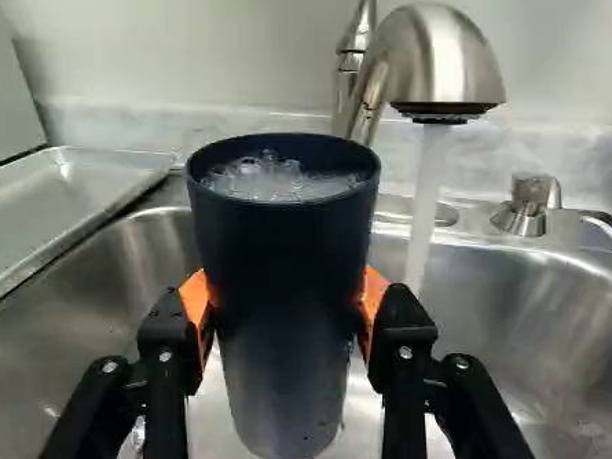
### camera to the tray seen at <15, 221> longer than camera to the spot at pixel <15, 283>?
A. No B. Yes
B

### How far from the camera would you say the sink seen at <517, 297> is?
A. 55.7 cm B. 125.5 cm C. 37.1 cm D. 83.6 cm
C

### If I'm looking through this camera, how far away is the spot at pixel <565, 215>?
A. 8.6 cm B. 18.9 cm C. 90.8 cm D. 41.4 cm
D

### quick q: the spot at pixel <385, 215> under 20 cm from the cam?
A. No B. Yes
A

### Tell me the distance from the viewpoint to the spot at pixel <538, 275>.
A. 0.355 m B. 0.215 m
A

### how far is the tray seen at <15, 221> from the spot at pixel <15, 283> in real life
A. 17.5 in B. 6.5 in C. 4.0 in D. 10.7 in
B

